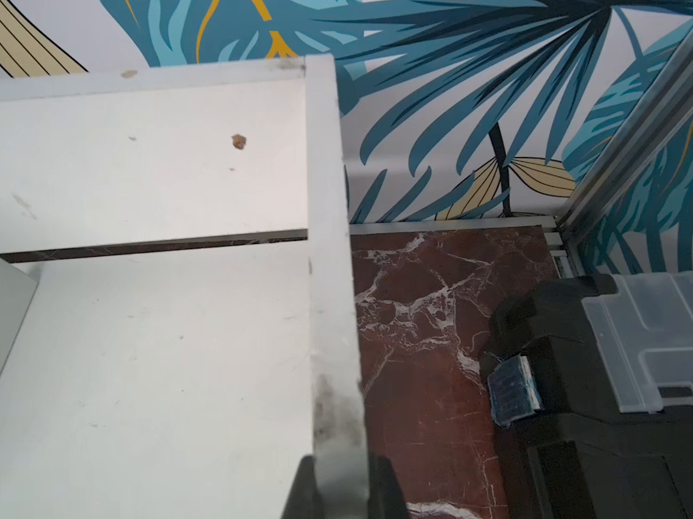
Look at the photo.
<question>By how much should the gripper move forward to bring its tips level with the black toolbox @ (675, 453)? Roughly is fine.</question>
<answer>Still 10 cm.</answer>
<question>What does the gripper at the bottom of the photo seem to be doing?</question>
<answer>It seems to be gripping or lining up with the edge of a white panel.</answer>
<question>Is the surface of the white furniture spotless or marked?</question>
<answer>Marked, with chips and scuffs</answer>
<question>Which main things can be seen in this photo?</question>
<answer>White furniture, a black case, leafy patterned wall covering, reddish-brown marbled floor, dark gripper fingers</answer>
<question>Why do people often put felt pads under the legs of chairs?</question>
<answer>Felt pads help stop the legs from scratching the floor and make the chairs quieter to move.</answer>
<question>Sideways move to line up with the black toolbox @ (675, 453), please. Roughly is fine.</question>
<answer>My estimate is 21 cm right.</answer>
